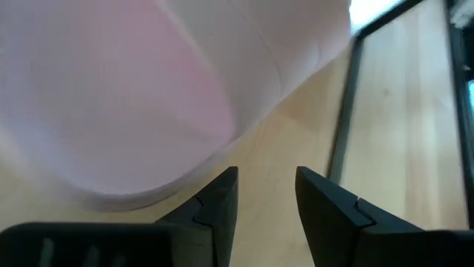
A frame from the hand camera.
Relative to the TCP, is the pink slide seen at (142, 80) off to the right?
no

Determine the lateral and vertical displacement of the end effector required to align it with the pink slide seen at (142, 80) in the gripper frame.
0.057 m to the left, then 0.041 m up.

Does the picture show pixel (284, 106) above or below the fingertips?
Above.

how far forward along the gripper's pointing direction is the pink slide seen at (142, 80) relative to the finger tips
Approx. 0.021 m.

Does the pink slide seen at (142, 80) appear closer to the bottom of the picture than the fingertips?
No.

